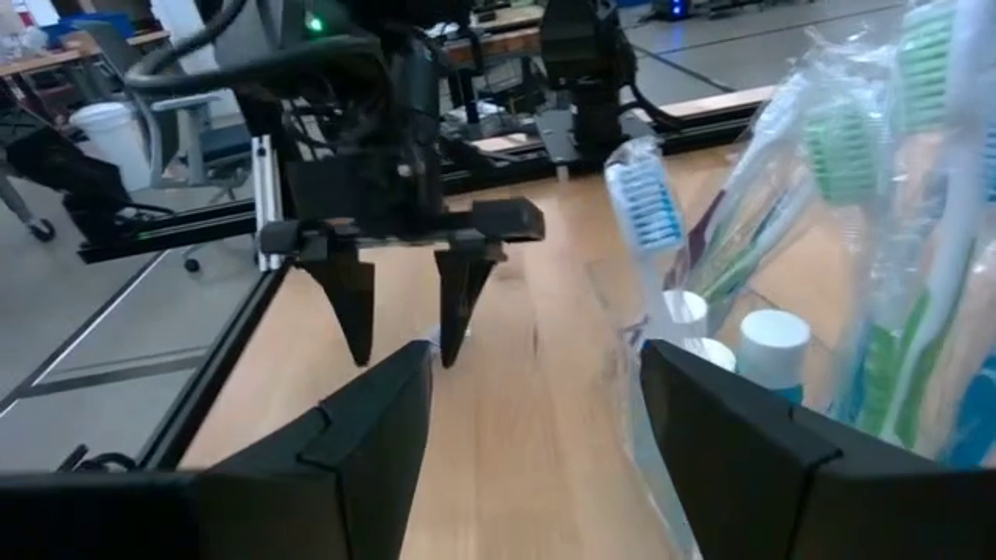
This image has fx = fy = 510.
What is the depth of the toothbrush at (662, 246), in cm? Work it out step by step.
Real size ≈ 1.6 cm
Endpoints: (630, 254), (683, 241)
Size in pixels = √((683 − 630)² + (254 − 241)²) = 55 px
Depth = focal length × real size ÷ size in pixels = 510 × 1.6 ÷ 55 = 14.8 cm
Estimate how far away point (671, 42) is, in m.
4.642
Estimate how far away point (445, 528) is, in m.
0.240
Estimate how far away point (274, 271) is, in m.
0.500
